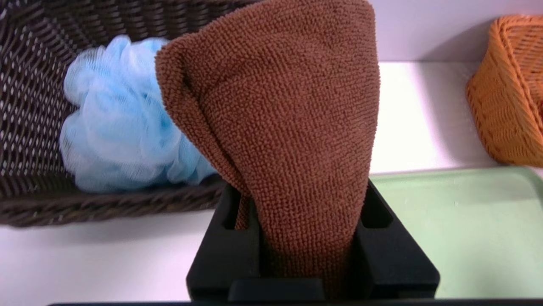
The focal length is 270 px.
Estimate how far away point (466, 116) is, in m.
0.377
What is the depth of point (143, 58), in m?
0.191
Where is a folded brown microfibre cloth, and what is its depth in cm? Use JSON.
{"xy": [280, 140], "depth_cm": 7.0}
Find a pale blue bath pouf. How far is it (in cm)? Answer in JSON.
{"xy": [119, 136], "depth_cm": 17.0}
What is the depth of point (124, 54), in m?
0.190
